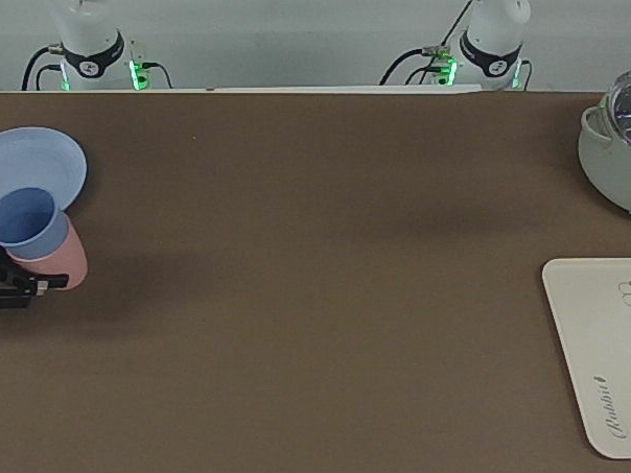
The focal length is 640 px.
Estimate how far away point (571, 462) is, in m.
0.852
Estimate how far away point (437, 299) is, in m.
0.992
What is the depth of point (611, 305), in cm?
98.6
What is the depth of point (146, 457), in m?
0.847
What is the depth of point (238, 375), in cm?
91.5
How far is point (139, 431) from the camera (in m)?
0.865
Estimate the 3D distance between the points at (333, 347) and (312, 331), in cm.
3.9
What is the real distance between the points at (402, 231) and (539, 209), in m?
0.241
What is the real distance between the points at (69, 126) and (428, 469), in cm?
84.7
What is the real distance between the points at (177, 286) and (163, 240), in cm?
9.3
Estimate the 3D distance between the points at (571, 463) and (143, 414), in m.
0.578
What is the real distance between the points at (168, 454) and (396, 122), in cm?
70.8
